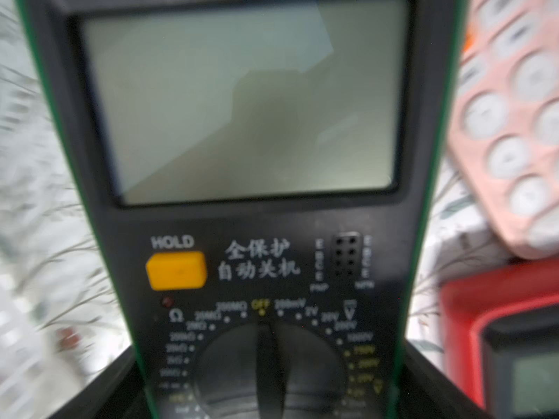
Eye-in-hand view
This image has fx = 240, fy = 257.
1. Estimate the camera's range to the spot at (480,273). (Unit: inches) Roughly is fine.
5
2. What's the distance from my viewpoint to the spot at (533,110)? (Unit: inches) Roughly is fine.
4
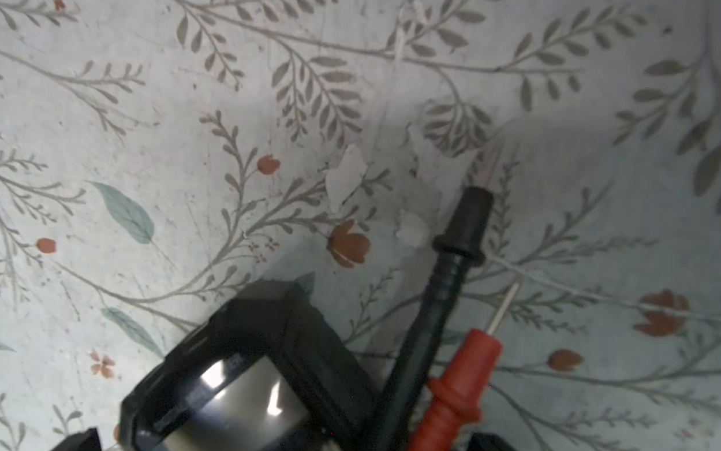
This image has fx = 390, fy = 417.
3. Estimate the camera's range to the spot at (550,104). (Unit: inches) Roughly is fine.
4
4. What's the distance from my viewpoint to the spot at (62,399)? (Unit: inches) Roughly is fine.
5
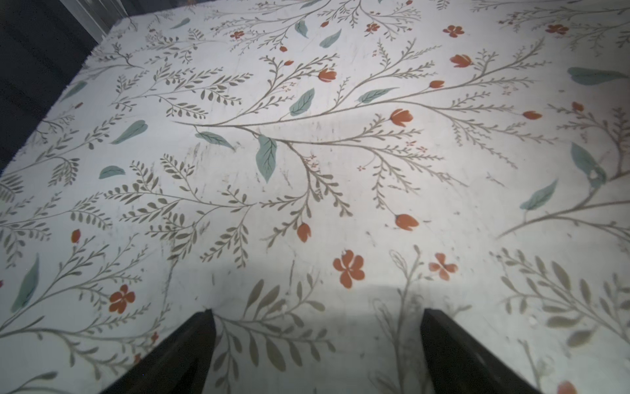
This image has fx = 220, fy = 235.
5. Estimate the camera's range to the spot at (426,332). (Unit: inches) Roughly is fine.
4
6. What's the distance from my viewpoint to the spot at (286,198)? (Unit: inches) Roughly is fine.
5
